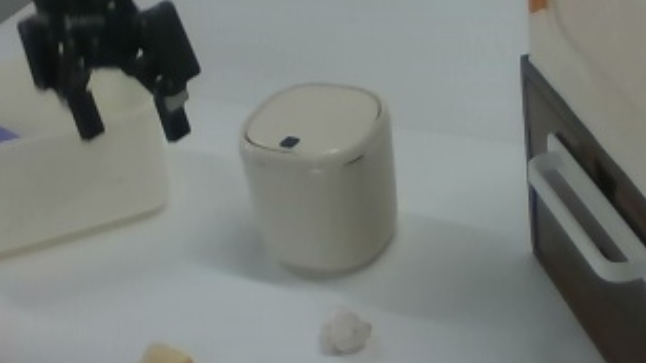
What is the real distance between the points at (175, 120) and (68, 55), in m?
0.096
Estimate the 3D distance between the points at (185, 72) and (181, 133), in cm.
5.0
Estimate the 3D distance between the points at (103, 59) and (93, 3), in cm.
5.3
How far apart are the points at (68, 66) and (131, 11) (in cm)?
7.2
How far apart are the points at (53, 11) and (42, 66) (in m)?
0.086
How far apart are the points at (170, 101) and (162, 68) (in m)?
0.030
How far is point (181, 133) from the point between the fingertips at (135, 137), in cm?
5.6
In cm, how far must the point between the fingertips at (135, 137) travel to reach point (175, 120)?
5.7
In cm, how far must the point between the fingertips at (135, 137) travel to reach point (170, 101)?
6.6
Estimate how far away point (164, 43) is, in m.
0.895
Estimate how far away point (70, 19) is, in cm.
93.3
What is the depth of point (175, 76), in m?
0.900
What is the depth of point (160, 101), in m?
0.924
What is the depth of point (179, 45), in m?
0.906
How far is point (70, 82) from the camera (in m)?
0.966
